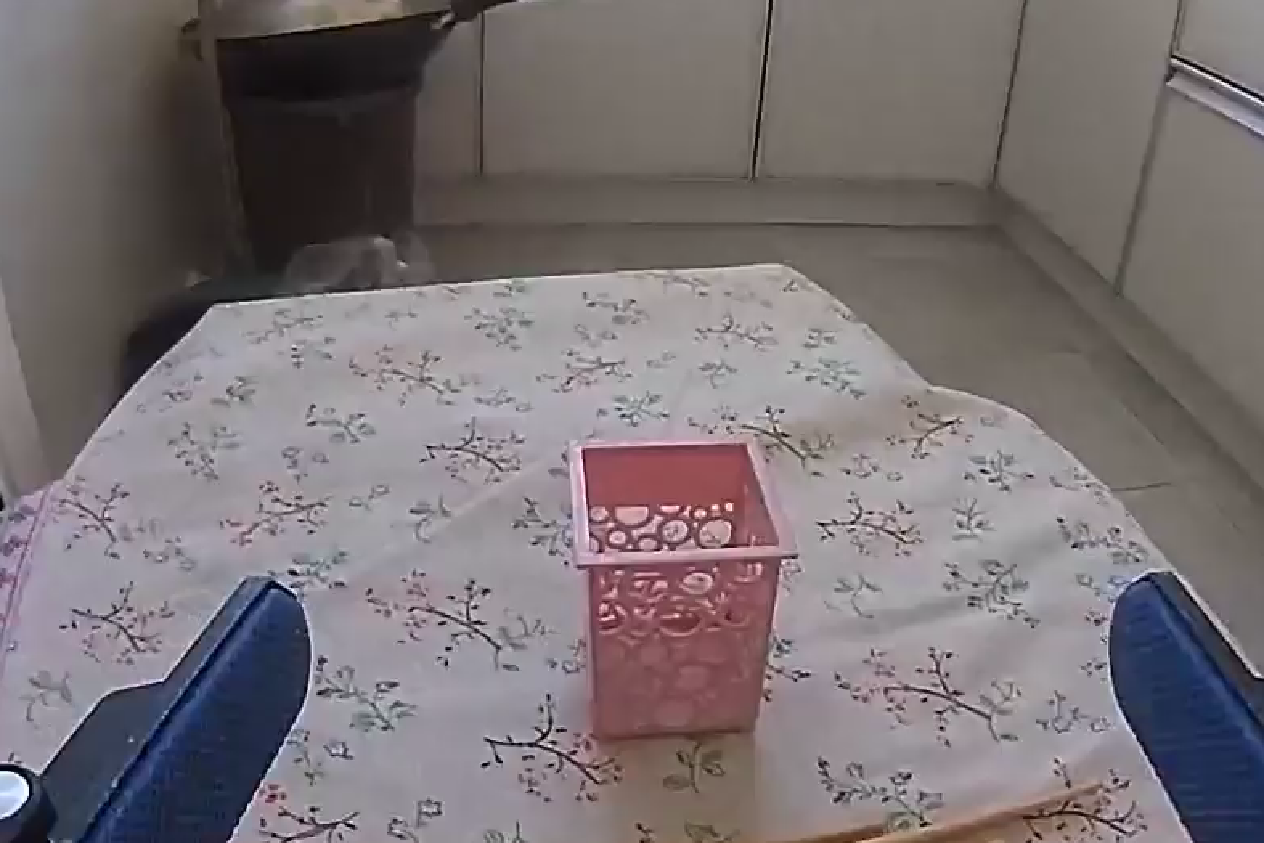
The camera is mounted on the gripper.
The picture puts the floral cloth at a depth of 520 mm.
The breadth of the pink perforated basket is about 68 mm.
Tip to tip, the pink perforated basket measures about 119 mm.
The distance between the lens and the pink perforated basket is 353 mm.
